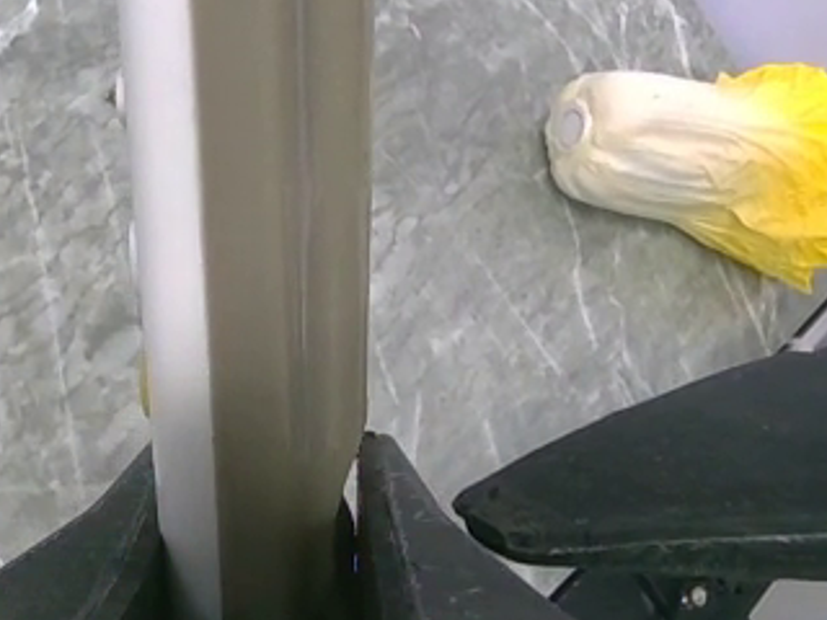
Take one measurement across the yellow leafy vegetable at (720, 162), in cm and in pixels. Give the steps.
Actual size ≈ 10.3 cm
Edge pixels: (691, 237), (757, 69)
Size in the image = √((757 − 691)² + (237 − 69)²) = 180 px
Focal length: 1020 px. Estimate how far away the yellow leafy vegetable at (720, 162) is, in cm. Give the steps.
Distance = focal length × actual size / size in the image = 1020 × 10.3 / 180 = 58.4 cm
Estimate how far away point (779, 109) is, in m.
0.560
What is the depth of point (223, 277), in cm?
8.8
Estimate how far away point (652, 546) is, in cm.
10.9
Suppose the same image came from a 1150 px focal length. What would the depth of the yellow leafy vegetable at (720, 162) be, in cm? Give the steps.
Distance = focal length × actual size / size in the image = 1150 × 10.3 / 180 = 65.8 cm
